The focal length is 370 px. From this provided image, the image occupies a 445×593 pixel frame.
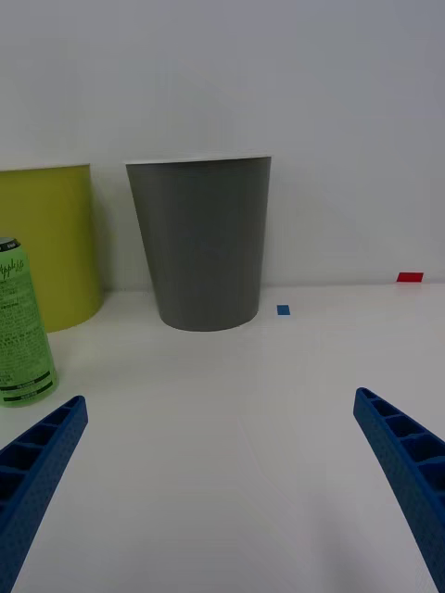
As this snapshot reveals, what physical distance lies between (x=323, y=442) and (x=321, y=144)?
46.7 cm

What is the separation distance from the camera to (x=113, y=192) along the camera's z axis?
0.622 metres

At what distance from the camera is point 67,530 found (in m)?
0.248

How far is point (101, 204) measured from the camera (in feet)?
2.069

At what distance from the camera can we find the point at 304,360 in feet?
1.430

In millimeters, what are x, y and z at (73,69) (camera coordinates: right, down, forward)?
(-226, -348, 550)

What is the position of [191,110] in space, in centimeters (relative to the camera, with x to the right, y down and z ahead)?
(-4.7, -29.4, 56.9)

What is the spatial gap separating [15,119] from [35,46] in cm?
11.1

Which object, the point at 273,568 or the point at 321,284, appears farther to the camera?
the point at 321,284

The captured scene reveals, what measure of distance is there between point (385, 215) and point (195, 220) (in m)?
0.365

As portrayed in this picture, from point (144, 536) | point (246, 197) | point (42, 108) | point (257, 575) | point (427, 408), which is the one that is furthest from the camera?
point (42, 108)

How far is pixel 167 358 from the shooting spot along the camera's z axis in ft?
1.496

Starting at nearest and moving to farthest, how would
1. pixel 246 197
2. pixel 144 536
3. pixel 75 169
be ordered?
1. pixel 144 536
2. pixel 246 197
3. pixel 75 169

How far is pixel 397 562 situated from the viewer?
22.0 cm

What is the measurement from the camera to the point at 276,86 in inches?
21.76

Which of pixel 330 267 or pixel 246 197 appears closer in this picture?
pixel 246 197

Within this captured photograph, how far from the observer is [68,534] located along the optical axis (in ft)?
0.805

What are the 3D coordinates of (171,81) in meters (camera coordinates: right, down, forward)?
(-0.076, -0.333, 0.554)

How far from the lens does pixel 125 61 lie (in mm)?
544

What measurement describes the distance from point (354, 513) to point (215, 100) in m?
0.564

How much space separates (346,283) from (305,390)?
0.351m

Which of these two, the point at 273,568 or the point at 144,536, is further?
the point at 144,536

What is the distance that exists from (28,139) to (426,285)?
0.730m
